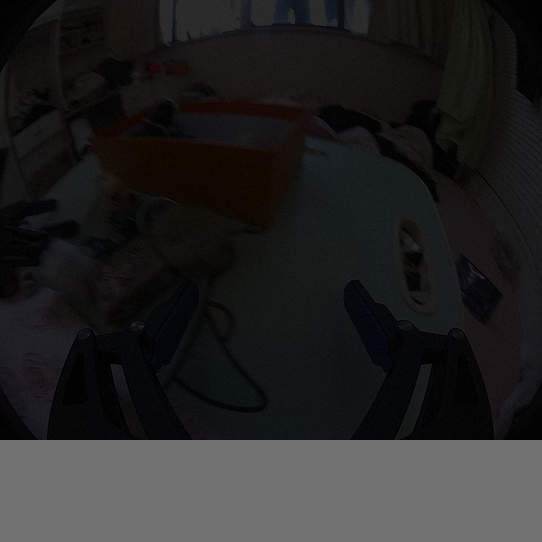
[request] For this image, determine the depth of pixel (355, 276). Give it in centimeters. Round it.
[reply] 13 cm
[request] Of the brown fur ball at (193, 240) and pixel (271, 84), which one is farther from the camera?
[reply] pixel (271, 84)
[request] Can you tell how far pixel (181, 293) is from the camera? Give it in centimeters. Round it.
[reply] 9 cm
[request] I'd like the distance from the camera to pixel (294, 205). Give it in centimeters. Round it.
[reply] 18 cm
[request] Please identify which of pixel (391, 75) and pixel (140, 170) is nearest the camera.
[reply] pixel (140, 170)
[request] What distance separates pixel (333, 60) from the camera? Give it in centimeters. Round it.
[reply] 92 cm
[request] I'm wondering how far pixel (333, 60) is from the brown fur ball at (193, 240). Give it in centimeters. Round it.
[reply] 137 cm
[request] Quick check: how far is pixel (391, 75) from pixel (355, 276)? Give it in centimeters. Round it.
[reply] 137 cm
